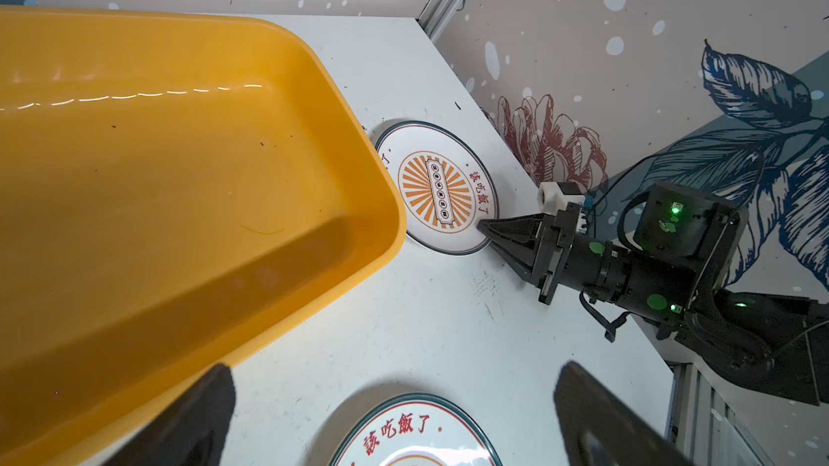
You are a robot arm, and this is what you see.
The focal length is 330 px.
Right now, the white sunburst plate at (x=440, y=174) is 37.1cm from the gripper tips.
Counting only the direction the gripper points, the yellow plastic bin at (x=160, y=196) is ahead of the jaw tips by 17.0cm.
To bring the tool in line with the yellow plastic bin, nudge it left.
